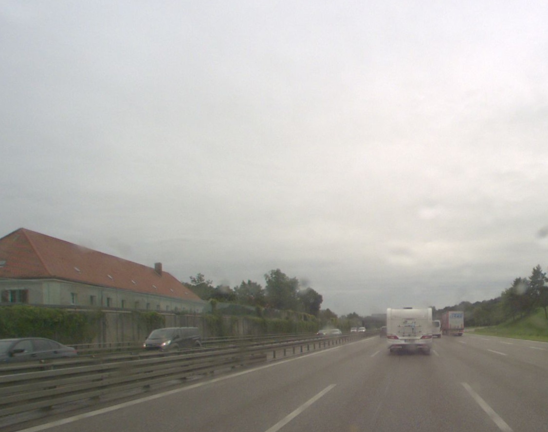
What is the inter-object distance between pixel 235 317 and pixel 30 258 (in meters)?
32.6

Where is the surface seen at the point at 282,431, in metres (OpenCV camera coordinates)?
(0.07, 3.04, 6.61)

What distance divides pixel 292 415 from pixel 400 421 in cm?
199

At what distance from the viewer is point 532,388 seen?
9.30 meters

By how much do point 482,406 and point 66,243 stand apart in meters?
59.9

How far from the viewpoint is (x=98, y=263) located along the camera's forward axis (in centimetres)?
6341

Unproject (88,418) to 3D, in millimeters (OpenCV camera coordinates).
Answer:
(-3053, 3409, 8609)

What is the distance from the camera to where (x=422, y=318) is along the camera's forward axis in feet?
73.9

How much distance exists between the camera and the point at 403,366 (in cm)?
1646

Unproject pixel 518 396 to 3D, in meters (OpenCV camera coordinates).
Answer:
(4.90, 3.53, 8.35)

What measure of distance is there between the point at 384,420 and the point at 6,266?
4960cm

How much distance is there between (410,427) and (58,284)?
1868 inches

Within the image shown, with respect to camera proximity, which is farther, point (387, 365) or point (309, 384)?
point (387, 365)

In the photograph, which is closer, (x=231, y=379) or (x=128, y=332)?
(x=231, y=379)

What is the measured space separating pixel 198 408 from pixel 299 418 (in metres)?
2.42

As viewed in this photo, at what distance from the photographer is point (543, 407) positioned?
701 centimetres

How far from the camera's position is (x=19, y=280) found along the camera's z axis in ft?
158

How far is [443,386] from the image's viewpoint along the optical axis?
10.5 metres

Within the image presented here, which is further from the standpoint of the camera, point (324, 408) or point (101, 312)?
point (101, 312)

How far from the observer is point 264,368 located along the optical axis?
57.5 ft

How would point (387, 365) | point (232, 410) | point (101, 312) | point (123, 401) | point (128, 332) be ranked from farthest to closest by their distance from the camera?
point (128, 332) > point (101, 312) > point (387, 365) > point (123, 401) > point (232, 410)

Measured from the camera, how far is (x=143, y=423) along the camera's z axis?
786 centimetres

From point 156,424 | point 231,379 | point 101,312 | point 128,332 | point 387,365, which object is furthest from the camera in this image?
point 128,332
